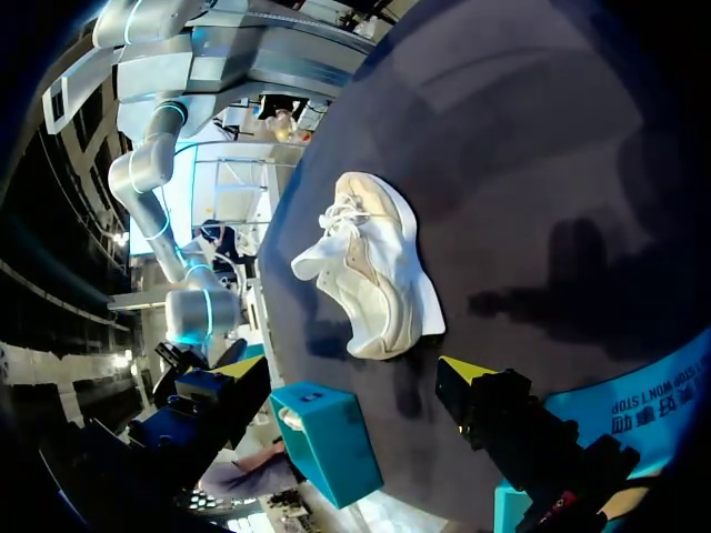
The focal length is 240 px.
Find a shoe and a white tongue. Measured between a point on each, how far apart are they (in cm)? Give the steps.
Shoe: at (363, 263), depth: about 26.3 cm
White tongue: at (331, 249), depth: about 25.8 cm
Difference in the image plane: about 3.9 cm
Depth difference = 26.3 - 25.8 = 0.5 cm
Distance = sqrt(difference in the image plane^2 + depth difference^2) = sqrt(3.9^2 + 0.5^2) = 3.9 cm
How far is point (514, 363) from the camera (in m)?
0.204
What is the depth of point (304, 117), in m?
1.917
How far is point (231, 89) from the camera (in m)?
0.504
